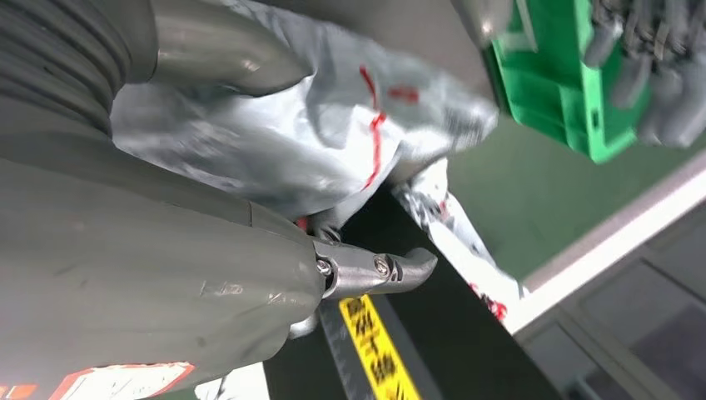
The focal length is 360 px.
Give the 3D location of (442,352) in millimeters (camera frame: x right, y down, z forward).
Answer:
(47, 77, 186)

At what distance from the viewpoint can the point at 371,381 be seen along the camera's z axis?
0.20 metres

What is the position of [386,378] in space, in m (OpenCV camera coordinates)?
(0.019, 0.094, 0.192)

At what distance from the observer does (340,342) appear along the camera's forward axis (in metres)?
0.22

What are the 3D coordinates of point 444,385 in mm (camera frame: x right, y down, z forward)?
(46, 89, 176)

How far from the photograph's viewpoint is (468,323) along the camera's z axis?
189mm

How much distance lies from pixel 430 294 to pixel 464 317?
0.078ft

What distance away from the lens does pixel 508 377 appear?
0.17 meters

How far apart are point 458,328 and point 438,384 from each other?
30 mm

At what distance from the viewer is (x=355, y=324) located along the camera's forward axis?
0.22m

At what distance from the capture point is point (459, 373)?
0.577 feet

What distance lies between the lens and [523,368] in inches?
6.50

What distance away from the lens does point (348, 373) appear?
0.21m

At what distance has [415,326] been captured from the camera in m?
0.20

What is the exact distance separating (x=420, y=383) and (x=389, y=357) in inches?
0.90
